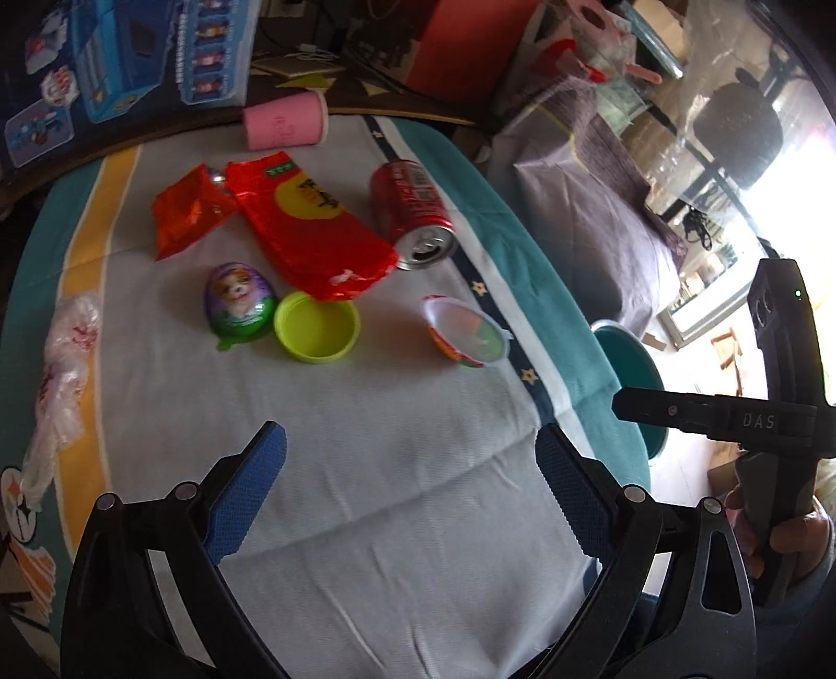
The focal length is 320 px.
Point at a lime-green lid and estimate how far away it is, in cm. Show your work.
Location: (317, 328)
Edges: (273, 321), (358, 338)
Apparent size = √((358 − 273)² + (338 − 321)²) = 87 px
Actual size ≈ 5.8 cm
Distance from the camera = focal length × actual size / apparent size = 320 × 5.8 / 87 = 21.3 cm
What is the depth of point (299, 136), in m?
0.285
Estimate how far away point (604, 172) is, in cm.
57.5
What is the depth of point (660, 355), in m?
1.274
